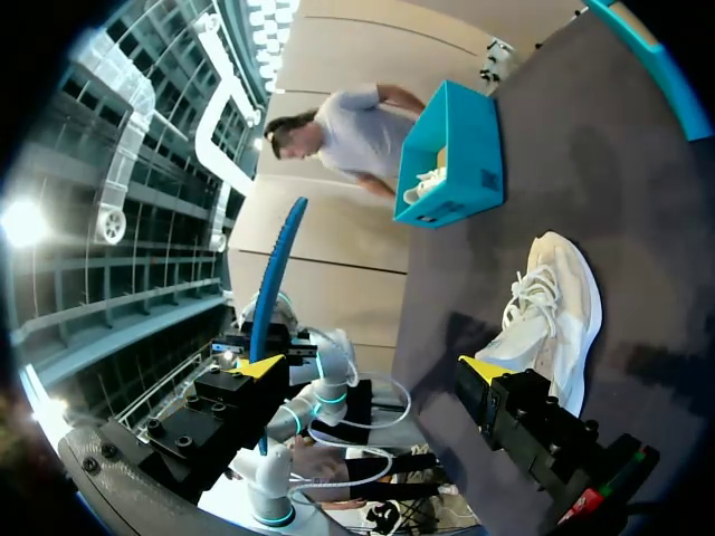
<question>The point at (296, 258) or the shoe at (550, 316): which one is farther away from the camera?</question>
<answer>the point at (296, 258)</answer>
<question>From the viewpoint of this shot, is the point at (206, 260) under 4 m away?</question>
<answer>no</answer>
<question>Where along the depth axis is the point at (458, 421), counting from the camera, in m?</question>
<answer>0.44 m</answer>
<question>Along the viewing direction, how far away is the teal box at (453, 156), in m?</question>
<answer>0.39 m</answer>
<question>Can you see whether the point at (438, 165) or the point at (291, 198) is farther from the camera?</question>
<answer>the point at (291, 198)</answer>
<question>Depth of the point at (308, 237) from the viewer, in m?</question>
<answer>1.66 m</answer>
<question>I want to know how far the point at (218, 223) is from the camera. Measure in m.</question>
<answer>4.85 m</answer>
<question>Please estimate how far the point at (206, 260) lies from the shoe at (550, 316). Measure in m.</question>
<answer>6.95 m</answer>
